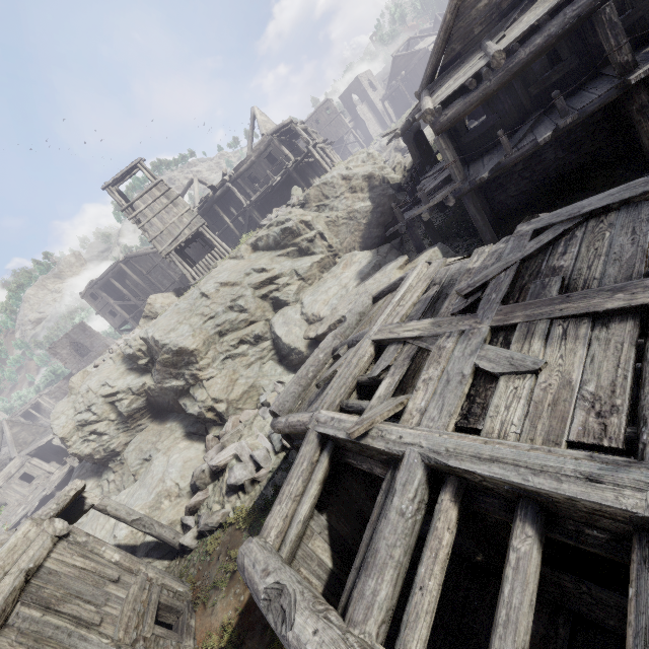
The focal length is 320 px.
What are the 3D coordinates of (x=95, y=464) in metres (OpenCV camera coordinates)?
(-12.62, 7.75, 17.91)

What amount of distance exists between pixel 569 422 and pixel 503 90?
1296 centimetres

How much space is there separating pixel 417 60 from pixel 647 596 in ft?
205

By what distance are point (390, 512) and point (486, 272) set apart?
417cm

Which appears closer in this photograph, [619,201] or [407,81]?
[619,201]

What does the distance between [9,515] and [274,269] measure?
29785 millimetres

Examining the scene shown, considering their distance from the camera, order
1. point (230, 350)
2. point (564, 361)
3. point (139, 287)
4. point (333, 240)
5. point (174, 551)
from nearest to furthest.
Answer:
1. point (564, 361)
2. point (174, 551)
3. point (230, 350)
4. point (333, 240)
5. point (139, 287)

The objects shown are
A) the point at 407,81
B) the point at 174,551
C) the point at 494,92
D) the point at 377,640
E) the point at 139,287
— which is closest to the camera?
the point at 377,640

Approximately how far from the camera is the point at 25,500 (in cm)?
2436

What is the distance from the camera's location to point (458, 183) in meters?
11.2

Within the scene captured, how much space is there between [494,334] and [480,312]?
1.63 feet

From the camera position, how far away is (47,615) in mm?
6109

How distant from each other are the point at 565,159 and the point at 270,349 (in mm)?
13918

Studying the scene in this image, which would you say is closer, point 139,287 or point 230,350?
point 230,350

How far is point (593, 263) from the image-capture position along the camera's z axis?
4.30 m

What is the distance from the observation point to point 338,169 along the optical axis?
22594 mm

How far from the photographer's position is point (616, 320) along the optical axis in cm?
345

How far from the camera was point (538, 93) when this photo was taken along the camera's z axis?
36.1ft

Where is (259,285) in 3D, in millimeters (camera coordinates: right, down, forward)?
(-3338, -1993, 16562)

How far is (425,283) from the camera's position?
23.5ft

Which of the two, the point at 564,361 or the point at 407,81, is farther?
the point at 407,81

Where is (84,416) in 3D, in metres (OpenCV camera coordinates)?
(-12.18, 4.66, 16.48)

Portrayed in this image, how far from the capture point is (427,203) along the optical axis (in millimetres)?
12023
